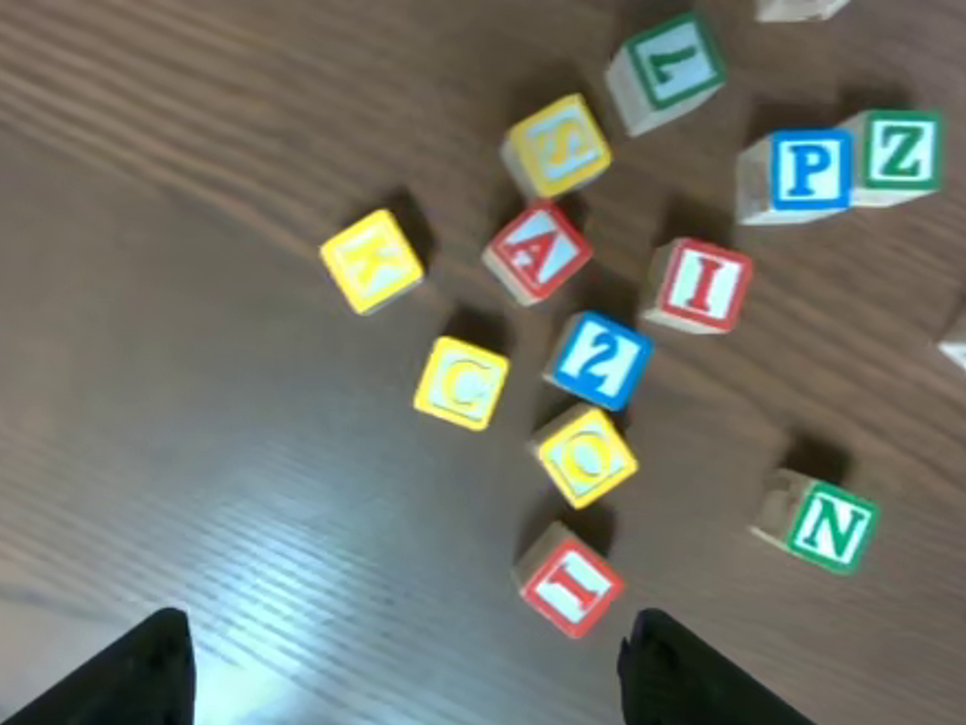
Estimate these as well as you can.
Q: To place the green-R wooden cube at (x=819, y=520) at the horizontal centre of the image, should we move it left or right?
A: Left
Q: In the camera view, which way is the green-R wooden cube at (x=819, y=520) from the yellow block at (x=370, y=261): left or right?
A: Right
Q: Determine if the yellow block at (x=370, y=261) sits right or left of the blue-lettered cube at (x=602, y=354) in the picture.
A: Left
